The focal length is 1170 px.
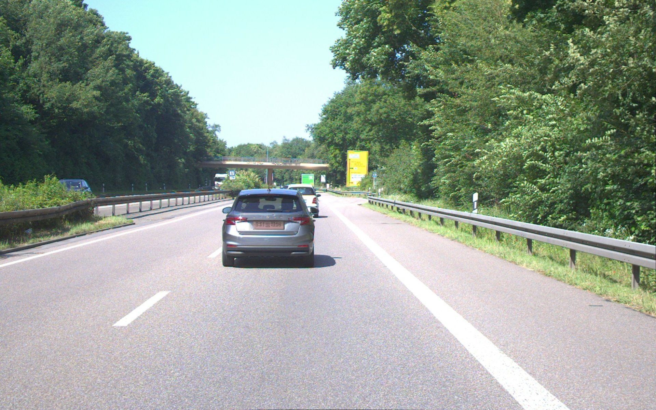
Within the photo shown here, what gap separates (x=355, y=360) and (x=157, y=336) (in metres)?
2.43

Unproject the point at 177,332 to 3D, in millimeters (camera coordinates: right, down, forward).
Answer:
(-1508, 1334, 11919)

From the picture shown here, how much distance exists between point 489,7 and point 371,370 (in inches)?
1178

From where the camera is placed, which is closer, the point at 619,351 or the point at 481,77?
the point at 619,351

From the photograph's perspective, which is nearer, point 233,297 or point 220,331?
point 220,331

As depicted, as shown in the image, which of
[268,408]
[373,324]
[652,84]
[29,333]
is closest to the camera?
[268,408]

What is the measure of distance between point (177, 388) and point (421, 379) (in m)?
1.91

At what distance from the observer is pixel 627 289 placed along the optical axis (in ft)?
52.9

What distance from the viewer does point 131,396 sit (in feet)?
27.6

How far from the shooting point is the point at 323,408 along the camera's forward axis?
26.3 ft

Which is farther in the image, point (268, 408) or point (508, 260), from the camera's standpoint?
point (508, 260)

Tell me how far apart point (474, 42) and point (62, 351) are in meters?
28.8

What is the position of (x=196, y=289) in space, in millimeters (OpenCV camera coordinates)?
(-1868, 1268, 16864)

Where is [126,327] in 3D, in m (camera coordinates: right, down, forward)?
(-2.12, 1.35, 12.49)

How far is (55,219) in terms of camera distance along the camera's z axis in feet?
109

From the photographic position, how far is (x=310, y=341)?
1147 cm

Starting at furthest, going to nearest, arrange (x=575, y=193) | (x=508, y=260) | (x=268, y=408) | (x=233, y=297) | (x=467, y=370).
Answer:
(x=575, y=193) > (x=508, y=260) > (x=233, y=297) > (x=467, y=370) > (x=268, y=408)

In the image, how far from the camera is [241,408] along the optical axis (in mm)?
7908

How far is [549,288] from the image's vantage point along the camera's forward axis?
56.8ft

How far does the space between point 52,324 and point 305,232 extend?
7.97m

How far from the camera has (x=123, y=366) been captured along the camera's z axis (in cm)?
975

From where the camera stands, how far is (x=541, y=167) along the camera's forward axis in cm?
2966

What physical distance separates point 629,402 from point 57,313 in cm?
764
